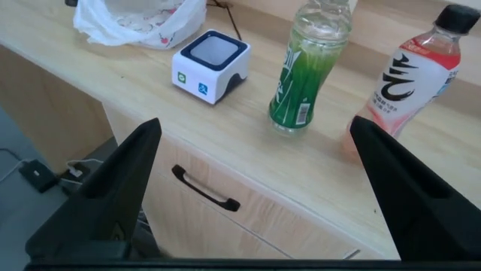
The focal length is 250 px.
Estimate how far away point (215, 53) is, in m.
0.434
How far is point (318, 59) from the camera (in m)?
0.287
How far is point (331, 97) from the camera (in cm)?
49.2
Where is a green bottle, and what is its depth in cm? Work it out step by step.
Position in the image: (308, 68)
Edges: (285, 56), (330, 70)
Apparent span = sqrt((330 - 285)^2 + (70 - 56)^2) = 47 px
Real span: about 5.9 cm
Distance from the camera = focal length * real span / apparent span = 250 * 5.9 / 47 = 31.4 cm
